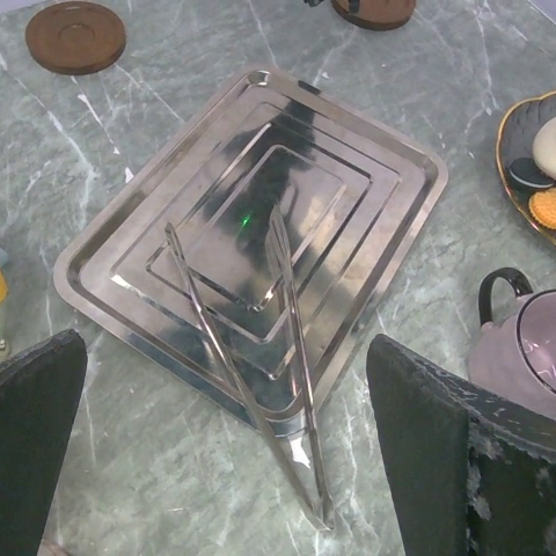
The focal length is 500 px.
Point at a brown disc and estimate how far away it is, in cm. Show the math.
Location: (74, 31)
Edge pixels: (26, 38), (125, 38)
Apparent span = 125 − 26 = 99 px
Physical span ≈ 11.0 cm
Distance from the camera = focal length × physical span / apparent span = 500 × 11.0 / 99 = 55.6 cm
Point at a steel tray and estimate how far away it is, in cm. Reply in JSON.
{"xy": [278, 147], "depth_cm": 52.8}
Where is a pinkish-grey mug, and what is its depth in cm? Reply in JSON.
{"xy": [551, 358], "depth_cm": 41.8}
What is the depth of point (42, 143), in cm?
50.7
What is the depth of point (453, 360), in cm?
44.0
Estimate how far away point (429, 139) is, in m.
0.552
